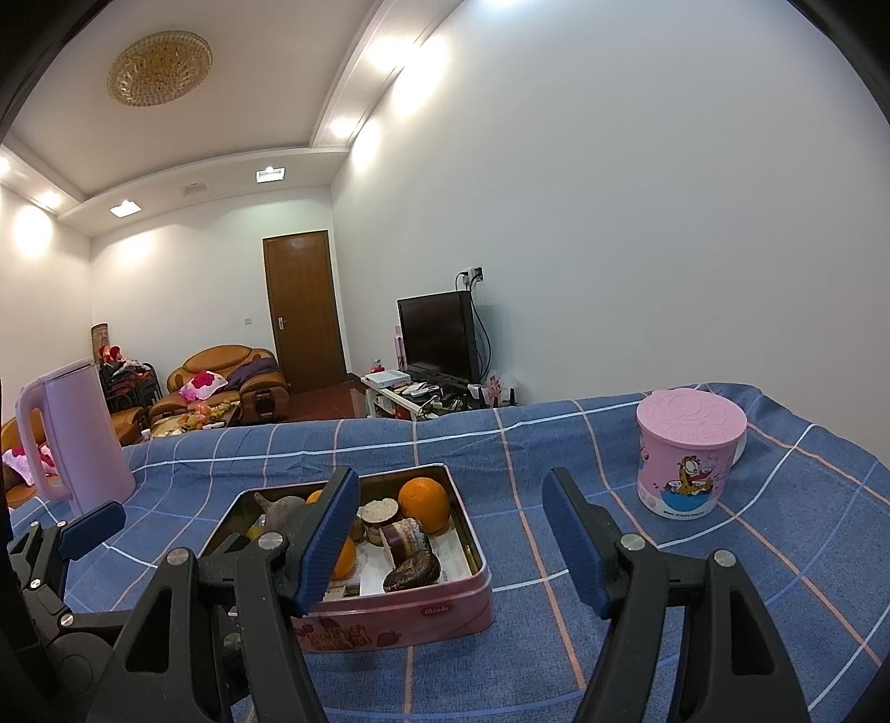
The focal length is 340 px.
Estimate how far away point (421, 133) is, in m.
1.825
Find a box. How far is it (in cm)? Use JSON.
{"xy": [356, 616], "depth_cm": 14.8}
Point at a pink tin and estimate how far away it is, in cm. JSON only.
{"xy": [690, 430], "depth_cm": 21.2}
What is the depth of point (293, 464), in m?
0.346
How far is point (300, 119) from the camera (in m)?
2.349
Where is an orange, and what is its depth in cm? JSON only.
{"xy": [421, 495], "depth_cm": 26.3}
